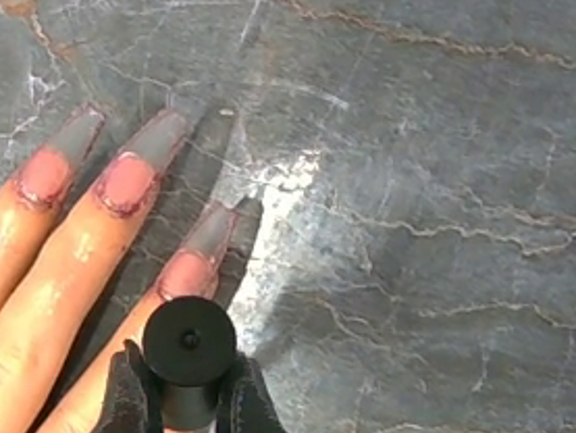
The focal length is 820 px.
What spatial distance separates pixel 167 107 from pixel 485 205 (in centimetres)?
7.1

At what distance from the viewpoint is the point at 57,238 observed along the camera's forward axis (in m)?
0.167

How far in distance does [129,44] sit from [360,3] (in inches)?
2.09

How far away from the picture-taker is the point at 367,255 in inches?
6.62

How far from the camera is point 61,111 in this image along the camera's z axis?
19.1 centimetres

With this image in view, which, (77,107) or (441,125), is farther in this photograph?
(77,107)

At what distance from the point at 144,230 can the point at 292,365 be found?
0.150 feet

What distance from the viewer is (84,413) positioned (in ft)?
0.566

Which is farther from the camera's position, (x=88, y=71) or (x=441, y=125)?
(x=88, y=71)

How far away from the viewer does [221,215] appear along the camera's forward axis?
0.561 feet

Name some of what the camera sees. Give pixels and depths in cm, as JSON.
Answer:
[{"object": "black brush cap", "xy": [188, 338], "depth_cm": 12.8}, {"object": "nails", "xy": [127, 184], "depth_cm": 16.3}]

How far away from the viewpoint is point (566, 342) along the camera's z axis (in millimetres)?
156

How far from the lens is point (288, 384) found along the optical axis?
176mm

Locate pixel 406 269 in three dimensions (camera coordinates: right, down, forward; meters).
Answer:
(0.023, 0.011, 0.166)

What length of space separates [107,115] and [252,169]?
0.126 feet

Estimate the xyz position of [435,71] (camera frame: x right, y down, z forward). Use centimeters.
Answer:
(2.8, -2.7, 16.1)

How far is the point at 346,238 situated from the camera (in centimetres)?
16.9
